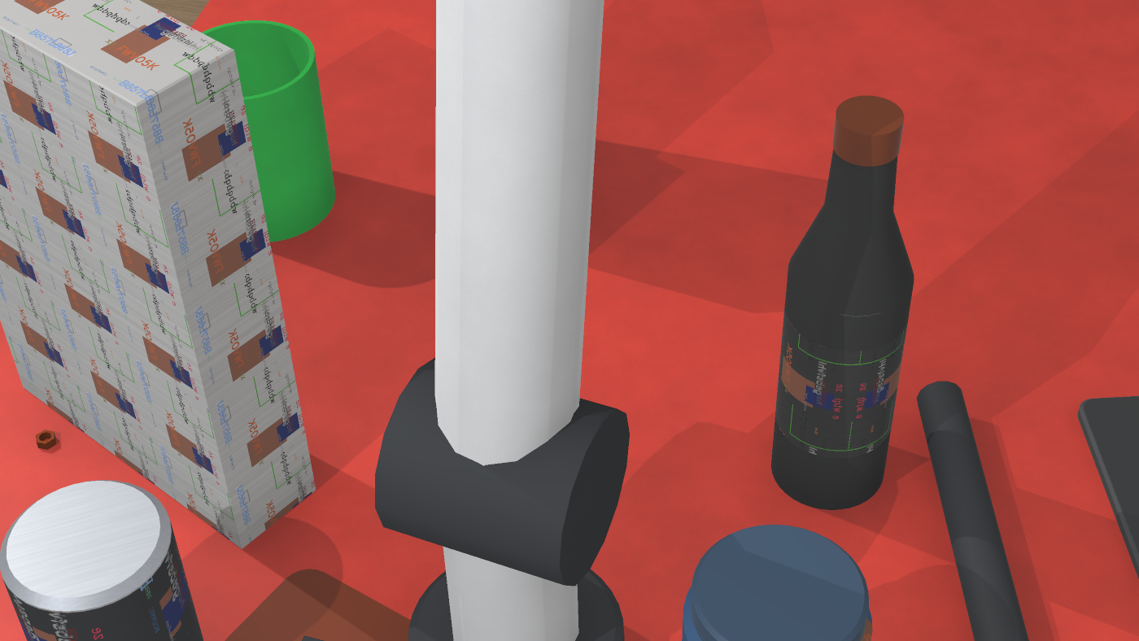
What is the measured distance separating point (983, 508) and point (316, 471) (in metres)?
0.35

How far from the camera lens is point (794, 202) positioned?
1.07 metres

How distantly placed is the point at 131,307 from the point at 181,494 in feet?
0.44

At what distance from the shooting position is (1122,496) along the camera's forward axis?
2.872ft

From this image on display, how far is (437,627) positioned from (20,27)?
0.33 meters

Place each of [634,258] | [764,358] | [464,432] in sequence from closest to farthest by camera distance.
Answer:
[464,432] → [764,358] → [634,258]

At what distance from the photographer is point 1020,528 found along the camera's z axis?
87.2cm

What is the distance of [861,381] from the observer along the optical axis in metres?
0.82

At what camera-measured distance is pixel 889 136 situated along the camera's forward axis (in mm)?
740

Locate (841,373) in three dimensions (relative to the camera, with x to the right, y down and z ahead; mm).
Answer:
(131, 26, 816)

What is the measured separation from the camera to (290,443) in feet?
2.84

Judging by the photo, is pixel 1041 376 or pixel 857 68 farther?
pixel 857 68

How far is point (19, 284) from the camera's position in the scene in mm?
878

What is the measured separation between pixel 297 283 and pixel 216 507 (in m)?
0.20

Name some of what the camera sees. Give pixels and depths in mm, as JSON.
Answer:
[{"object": "box", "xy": [146, 256], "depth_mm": 755}]

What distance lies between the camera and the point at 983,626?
801 mm

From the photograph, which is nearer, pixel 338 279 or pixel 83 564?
pixel 83 564

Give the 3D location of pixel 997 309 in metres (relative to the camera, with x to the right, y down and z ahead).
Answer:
(0.252, -0.006, 0.994)
